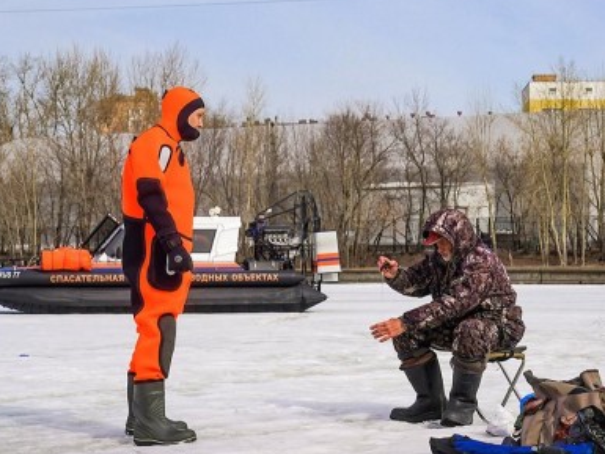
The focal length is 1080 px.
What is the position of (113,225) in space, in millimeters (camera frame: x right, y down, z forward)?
(-2699, -23, 15570)

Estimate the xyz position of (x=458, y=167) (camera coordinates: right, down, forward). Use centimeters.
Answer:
(565, -217, 3886)

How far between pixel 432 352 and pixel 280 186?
33019 millimetres

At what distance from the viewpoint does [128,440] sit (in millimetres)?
5257

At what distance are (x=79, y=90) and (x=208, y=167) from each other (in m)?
5.11

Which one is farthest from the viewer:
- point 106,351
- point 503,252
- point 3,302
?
point 503,252

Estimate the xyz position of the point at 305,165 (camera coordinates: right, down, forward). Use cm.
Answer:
(12, -224, 3929)

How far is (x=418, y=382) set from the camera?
5.68 metres

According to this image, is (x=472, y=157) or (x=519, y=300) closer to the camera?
(x=519, y=300)

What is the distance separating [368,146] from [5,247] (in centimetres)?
1345

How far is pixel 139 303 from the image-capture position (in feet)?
17.0

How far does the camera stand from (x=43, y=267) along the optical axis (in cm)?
1486

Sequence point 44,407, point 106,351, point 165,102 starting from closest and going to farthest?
point 165,102, point 44,407, point 106,351

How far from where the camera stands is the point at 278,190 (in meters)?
38.4

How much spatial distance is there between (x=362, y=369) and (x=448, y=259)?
2648mm

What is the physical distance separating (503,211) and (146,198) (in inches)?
1403

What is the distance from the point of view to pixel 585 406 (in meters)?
4.44

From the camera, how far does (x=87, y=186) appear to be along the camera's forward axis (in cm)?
3682

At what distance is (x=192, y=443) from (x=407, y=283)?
1511 millimetres

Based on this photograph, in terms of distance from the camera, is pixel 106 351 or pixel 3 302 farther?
pixel 3 302

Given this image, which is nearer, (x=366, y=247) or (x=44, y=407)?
(x=44, y=407)

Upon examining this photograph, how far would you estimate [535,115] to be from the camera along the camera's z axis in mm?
36702

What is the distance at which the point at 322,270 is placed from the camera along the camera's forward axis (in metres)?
15.9
